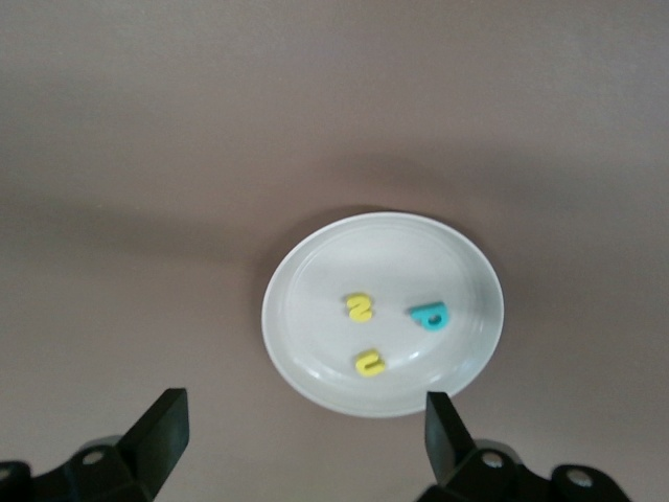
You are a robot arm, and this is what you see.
(1) depth of the spot at pixel (450, 67)
Solution: Roughly 0.278 m.
(2) Could you estimate how far the spot at pixel (79, 289) is from the camera?
Solution: Its depth is about 0.355 m.
(3) Say how far the spot at pixel (464, 336) is from the spot at pixel (648, 265).
Solution: Best guess: 0.161 m.
(4) For this image, determine the depth of the spot at pixel (464, 336).
Solution: About 0.351 m.
(5) How far away does the spot at pixel (483, 286) sit from the point where this was shot?
Solution: 0.326 m, roughly.
(6) What distance is the spot at pixel (648, 265) from the camera at?
Solution: Depth: 0.332 m.
